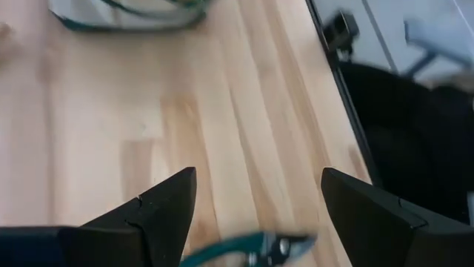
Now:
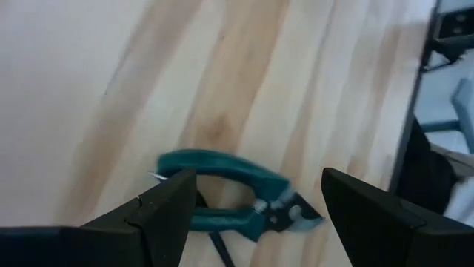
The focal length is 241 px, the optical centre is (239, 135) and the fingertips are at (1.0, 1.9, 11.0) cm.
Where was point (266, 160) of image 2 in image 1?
[244, 226]
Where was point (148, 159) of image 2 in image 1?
out of view
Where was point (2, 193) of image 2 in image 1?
out of view
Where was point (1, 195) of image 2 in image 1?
out of view
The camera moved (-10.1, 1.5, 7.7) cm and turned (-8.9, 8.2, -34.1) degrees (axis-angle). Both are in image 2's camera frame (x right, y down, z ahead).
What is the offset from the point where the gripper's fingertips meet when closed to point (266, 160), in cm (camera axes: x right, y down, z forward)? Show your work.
In image 1: (244, 226)
Lens distortion: small
Corrected for the turn = (244, 226) rotated by (8.9, -8.2, 34.1) degrees = (171, 166)
Disparity in x = 171 - 266 = -95 px
Pixels from centre = 171 - 239 = -68 px
Depth = (focal length * move right - pixels from centre * move ahead) / disparity = (241 * (-10.1) - (-68) * 7.7) / (-95) = (-2434.1 - (-523.6)) / (-95) = -1910.5 / (-95) = 20.1 cm
Right of the camera = (x - centre x) * depth / focal length = (266 - 239) * 20.1 / 241 = 2.3 cm
Down from the camera = (y - centre y) * depth / focal length = (160 - 135) * 20.1 / 241 = 2.1 cm
Offset = (right, down, depth) - fingertips = (2.3, 2.1, 20.1) - (1.0, 1.9, 11.0) = (1.3, 0.2, 9.1) cm
Would the fingertips close on that exact spot? no
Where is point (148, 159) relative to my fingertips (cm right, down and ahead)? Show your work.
In image 1: out of view, so can't triangulate
Depth by eye ~ 15.1 cm
Right of the camera = (x - centre x) * depth / focal length = (148 - 239) * 15.1 / 241 = -5.7 cm
Down from the camera = (y - centre y) * depth / focal length = (159 - 135) * 15.1 / 241 = 1.5 cm
Offset = (right, down, depth) - fingertips = (-5.7, 1.5, 15.1) - (1.0, 1.9, 11.0) = (-6.7, -0.4, 4.1) cm
Would the fingertips close on that exact spot? no
